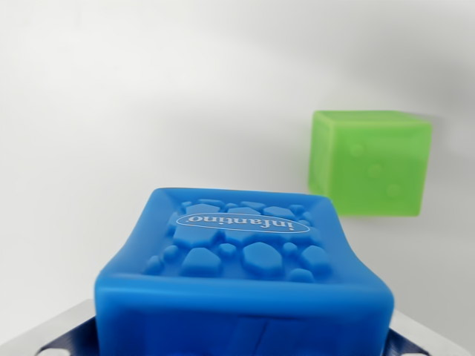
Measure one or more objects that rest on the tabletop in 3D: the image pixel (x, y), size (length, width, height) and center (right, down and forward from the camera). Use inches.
- green cube: [375, 162]; [2.2, 2.1, 2.1]; [2.9, -0.5, 9.0] in

